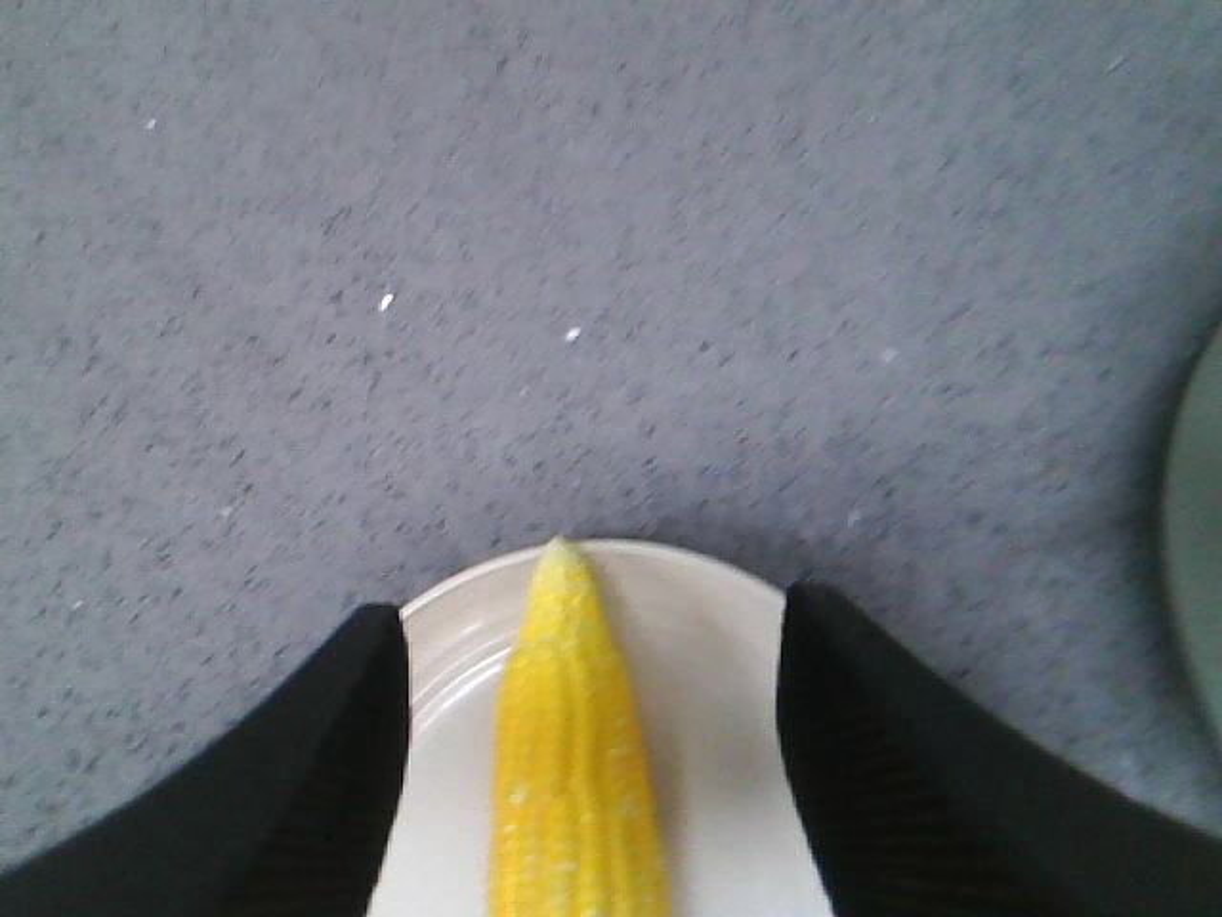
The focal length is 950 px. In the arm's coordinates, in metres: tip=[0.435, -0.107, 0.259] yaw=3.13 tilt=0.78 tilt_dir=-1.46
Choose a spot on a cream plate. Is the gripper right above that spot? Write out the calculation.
Cream plate: at (716, 688)
Where the gripper would land: (648, 741)
Gap right in the image ≈ 0.020 m
Gap up in the image ≈ 0.016 m
Image right, in the arm's axes = (cos(yaw), sin(yaw)) = (cos(3.13), sin(3.13)) = (-1.000, 0.012)
Image up, in the arm's axes = (-sin(yaw), cos(yaw)) = (-0.012, -1.000)
Move = gap right * image right + gap up * image up = 0.020 * (-1.000, 0.012) + 0.016 * (-0.012, -1.000) = (-0.020, -0.016) m
New position = tip + move = (0.435, -0.107) + (-0.020, -0.016) = (0.415, -0.123) m
Distance to move = sqrt((-0.020)^2 + (-0.016)^2) = 0.026 m
Lined up (within 0.02 m)? 0.026 >= 0.02, so no
